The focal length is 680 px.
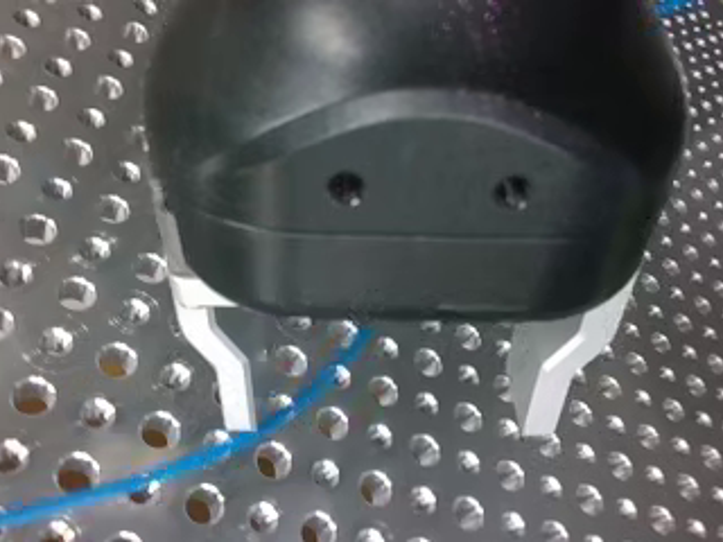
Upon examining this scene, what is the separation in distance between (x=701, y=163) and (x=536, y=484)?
0.255 m

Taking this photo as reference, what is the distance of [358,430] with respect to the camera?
183mm

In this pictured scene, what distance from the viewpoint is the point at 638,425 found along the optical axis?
0.245 m

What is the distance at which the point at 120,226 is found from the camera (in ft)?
0.594

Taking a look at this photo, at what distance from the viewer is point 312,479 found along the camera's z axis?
0.172 metres

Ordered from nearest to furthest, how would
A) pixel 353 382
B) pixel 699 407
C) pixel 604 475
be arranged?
pixel 353 382, pixel 604 475, pixel 699 407

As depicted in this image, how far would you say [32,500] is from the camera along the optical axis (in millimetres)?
146

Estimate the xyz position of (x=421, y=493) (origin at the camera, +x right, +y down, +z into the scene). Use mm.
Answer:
(16, 60, 182)

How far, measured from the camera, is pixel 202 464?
0.163 meters

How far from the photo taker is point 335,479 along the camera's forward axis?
0.174 m

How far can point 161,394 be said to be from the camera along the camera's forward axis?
16.6cm

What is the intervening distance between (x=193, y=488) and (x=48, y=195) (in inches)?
3.27

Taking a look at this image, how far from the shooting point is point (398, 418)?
0.189 metres

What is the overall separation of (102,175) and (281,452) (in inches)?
3.45

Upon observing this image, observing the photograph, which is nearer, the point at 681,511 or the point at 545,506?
the point at 545,506

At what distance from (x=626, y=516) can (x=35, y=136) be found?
212mm

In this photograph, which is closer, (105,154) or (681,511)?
(105,154)

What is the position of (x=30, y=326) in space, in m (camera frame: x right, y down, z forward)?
(-0.077, 0.013, 0.161)

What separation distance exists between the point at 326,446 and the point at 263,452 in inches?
0.66

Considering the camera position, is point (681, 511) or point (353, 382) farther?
point (681, 511)

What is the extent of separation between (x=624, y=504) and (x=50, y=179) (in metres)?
0.200

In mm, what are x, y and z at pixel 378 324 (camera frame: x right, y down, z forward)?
(5, 16, 200)

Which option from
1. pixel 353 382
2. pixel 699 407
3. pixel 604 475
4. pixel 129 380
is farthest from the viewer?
pixel 699 407
